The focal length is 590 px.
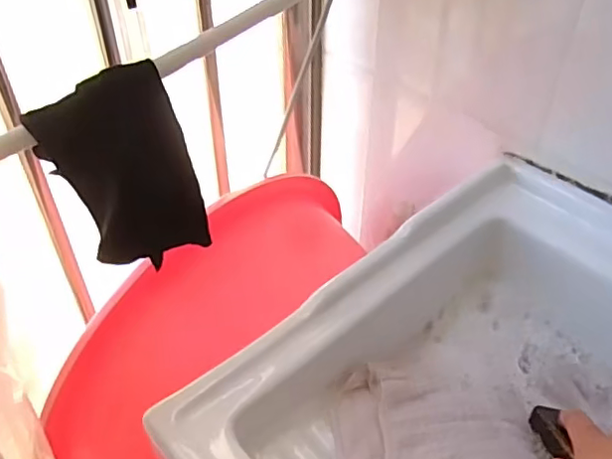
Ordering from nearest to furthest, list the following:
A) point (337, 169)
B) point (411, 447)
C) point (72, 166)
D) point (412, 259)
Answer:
point (72, 166) → point (411, 447) → point (412, 259) → point (337, 169)

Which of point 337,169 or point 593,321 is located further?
point 337,169

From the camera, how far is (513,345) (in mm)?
627

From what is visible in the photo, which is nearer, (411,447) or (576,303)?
(411,447)

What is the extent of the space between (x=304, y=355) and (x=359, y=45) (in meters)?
0.535

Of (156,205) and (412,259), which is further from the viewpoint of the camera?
(412,259)

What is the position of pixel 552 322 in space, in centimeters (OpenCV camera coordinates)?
(27.4, 10.3, 65.0)

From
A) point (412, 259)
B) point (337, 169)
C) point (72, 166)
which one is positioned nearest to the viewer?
point (72, 166)

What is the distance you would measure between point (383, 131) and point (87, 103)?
662mm

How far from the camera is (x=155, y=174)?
46.5 centimetres

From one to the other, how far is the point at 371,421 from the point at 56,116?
370 millimetres

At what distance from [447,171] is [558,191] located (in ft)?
0.532

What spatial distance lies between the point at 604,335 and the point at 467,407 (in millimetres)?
181

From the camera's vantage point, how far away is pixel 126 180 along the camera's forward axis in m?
0.460

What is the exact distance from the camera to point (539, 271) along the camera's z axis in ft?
2.166

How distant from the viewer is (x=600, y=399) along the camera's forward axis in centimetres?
59.4

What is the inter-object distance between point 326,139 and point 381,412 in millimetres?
548

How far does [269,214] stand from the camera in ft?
2.464

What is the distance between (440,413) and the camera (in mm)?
557

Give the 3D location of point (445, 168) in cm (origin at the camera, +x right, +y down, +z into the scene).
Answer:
(18.8, -8.2, 78.7)

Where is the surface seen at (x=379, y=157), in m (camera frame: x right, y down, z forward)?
(0.129, -0.127, 1.036)

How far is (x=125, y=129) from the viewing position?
0.447 meters

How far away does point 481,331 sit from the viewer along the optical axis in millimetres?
637
